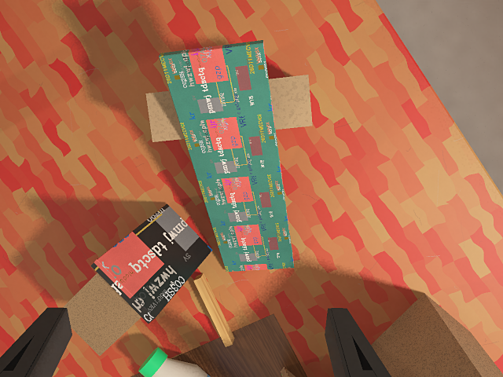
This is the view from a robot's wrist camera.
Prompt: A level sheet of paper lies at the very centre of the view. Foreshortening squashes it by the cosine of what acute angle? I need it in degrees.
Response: roughly 12°

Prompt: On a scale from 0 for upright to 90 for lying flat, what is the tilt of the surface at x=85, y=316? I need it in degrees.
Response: roughly 90°

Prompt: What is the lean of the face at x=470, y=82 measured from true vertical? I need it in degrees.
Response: roughly 0°

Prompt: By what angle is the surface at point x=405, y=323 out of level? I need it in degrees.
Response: roughly 90°

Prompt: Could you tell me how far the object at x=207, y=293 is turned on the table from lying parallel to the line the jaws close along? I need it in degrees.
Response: roughly 65°

